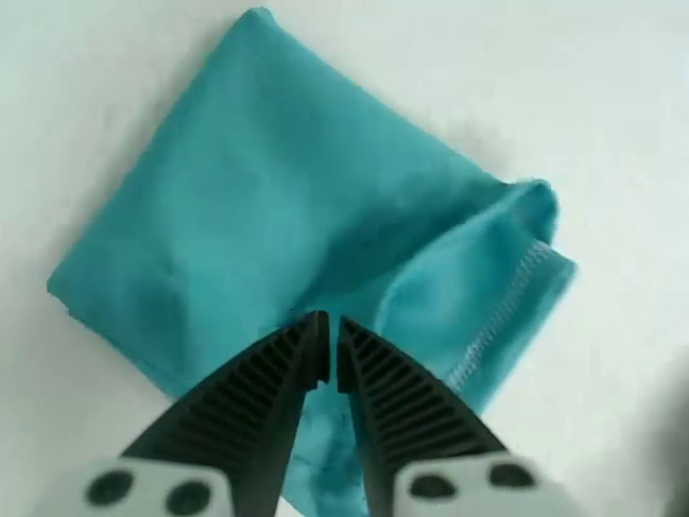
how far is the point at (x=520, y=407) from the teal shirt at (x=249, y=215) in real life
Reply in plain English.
Around 14.8 centimeters.
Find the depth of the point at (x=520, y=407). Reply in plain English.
I'd say 22.2 centimeters.
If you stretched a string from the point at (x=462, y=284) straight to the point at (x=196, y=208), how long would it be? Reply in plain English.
That's roughly 11.4 centimeters.
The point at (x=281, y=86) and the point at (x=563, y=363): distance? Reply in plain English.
I get 17.7 centimeters.
